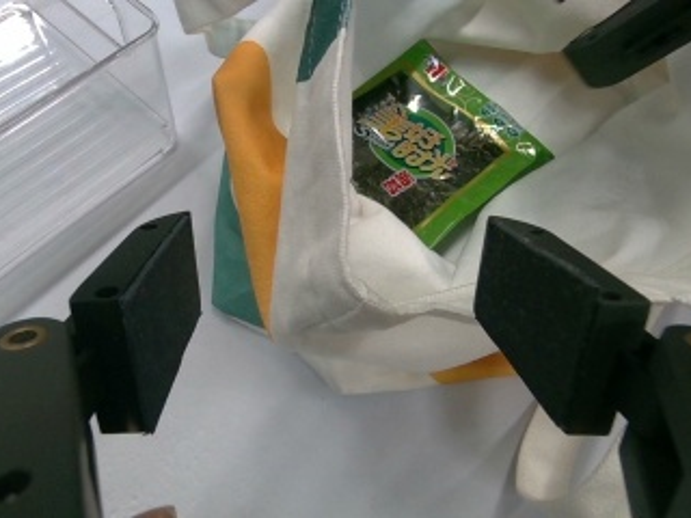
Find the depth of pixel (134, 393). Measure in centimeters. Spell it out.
Eight centimetres.

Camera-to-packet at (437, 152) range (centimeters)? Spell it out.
Twenty-seven centimetres.

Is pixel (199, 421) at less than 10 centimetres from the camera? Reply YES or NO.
NO.

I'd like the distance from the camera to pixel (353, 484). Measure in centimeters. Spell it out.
Twenty-one centimetres.

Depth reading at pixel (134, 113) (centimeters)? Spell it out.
Twenty-seven centimetres.

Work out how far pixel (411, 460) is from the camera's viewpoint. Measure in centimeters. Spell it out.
Twenty-two centimetres.

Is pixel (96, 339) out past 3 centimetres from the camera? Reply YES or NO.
YES.

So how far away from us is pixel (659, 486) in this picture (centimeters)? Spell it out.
Seven centimetres.

